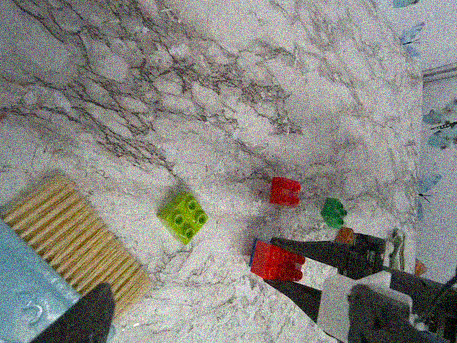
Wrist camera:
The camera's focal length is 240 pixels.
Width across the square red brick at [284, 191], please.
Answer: 1.5 inches
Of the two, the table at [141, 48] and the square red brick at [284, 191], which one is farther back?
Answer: the square red brick
